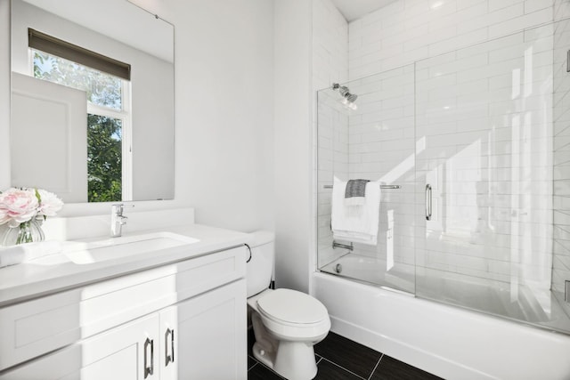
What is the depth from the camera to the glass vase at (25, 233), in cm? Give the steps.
Edge pixels: (0, 235), (42, 229)
Real size across the line of sight ≈ 15.4 cm
Apparent size = √((42 − 0)² + (235 − 229)²) = 42 px
Focal length ≈ 260 px
Distance = focal length × real size ÷ apparent size = 260 × 15.4 ÷ 42 = 95.3 cm
